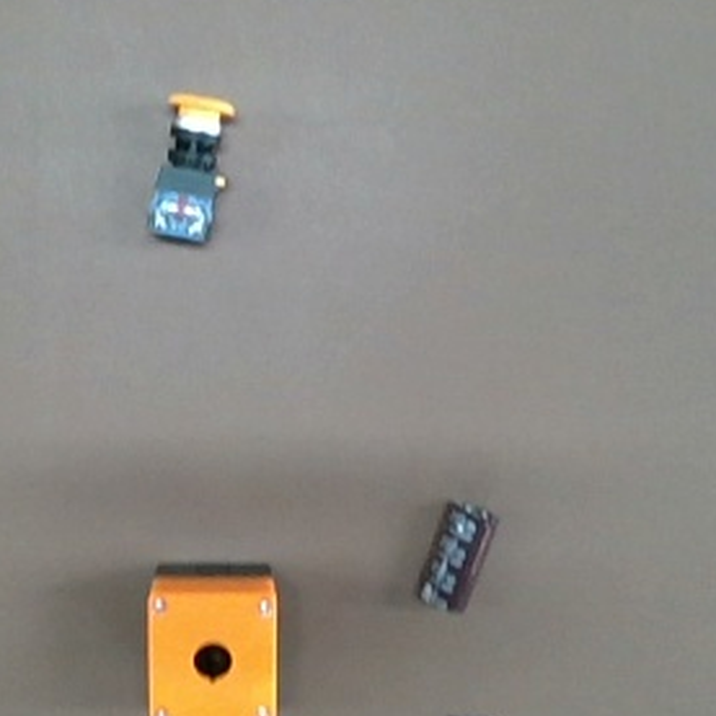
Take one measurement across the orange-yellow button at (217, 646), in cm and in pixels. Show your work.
Real span: about 7.1 cm
Opposite edges: (148, 646), (275, 646)
Span in pixels = 275 - 148 = 127 px
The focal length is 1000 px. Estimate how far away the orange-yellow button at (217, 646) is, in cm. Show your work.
Distance from the camera = focal length * real span / span in pixels = 1000 * 7.1 / 127 = 55.9 cm
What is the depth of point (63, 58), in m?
0.588
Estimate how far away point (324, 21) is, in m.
0.586
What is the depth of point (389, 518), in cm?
61.9
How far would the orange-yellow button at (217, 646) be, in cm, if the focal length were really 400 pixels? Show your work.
Distance from the camera = focal length * real span / span in pixels = 400 * 7.1 / 127 = 22.4 cm
